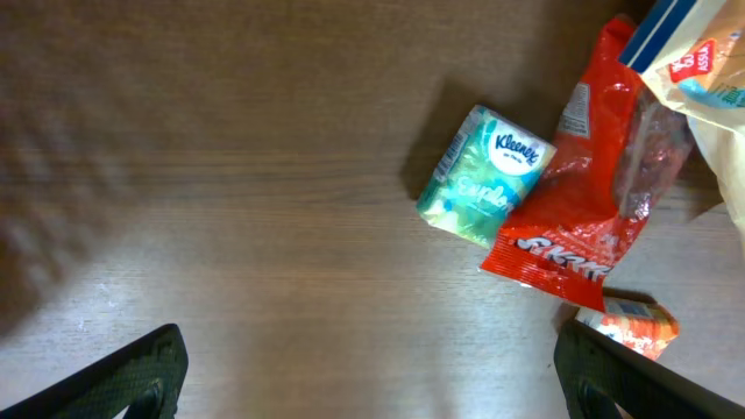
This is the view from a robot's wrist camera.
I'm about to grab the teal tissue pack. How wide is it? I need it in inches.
2.1 inches
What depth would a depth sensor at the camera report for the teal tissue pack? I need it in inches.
8.4 inches
